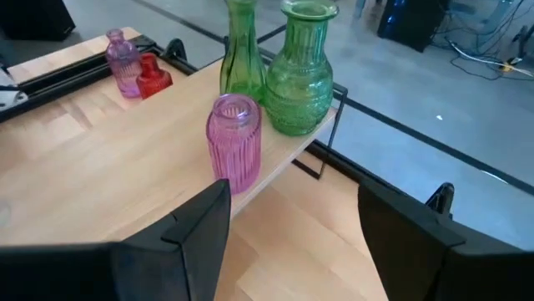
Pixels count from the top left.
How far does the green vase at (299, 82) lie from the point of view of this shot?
10.1 inches
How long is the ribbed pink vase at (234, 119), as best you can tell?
3.5 inches
